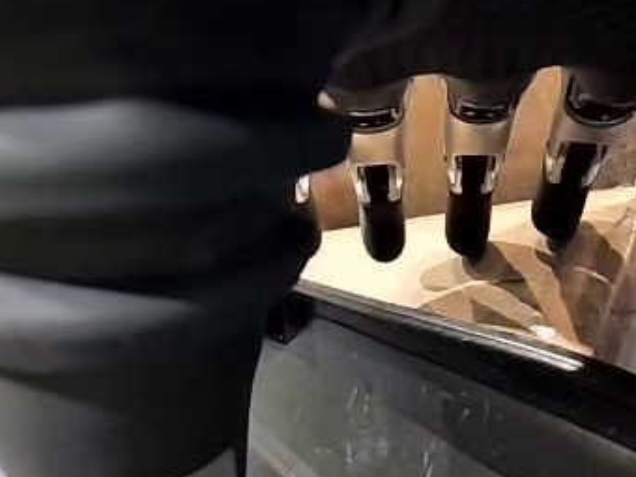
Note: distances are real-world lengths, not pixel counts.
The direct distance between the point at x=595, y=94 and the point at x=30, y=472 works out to 10.4 centimetres.
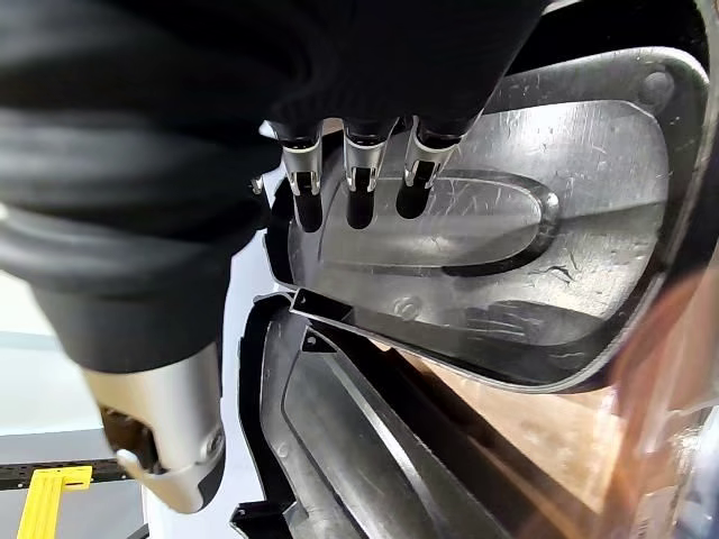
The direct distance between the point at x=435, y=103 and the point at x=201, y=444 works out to 9.6 centimetres.
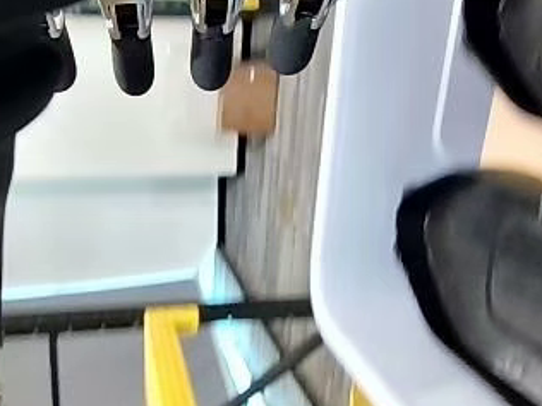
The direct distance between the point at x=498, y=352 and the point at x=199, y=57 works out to 20.9 centimetres.
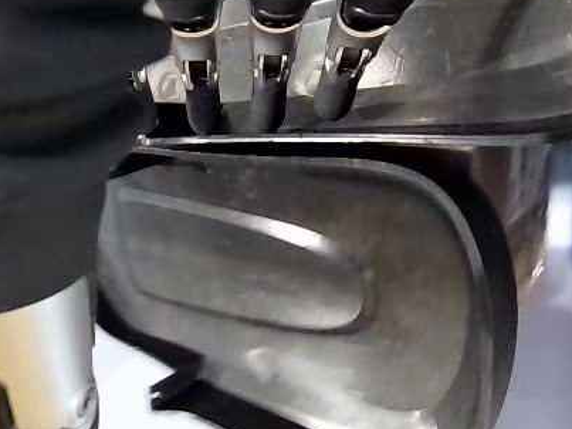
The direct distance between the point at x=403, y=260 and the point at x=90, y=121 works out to 14.6 centimetres.
